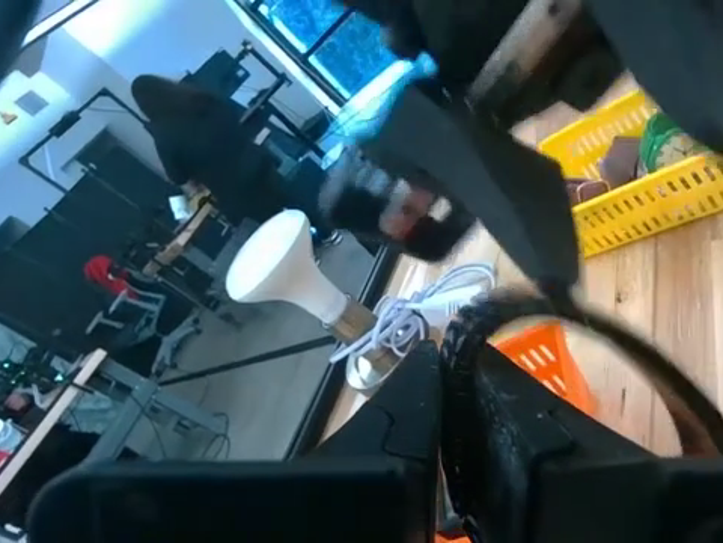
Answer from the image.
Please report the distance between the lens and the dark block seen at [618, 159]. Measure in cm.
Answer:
34 cm
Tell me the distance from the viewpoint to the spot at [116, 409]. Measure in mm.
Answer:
2774 mm
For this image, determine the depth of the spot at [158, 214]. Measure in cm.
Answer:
405 cm
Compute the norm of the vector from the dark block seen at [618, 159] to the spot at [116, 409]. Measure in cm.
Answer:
298 cm
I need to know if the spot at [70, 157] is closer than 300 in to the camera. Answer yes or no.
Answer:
yes
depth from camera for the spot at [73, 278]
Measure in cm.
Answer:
384 cm
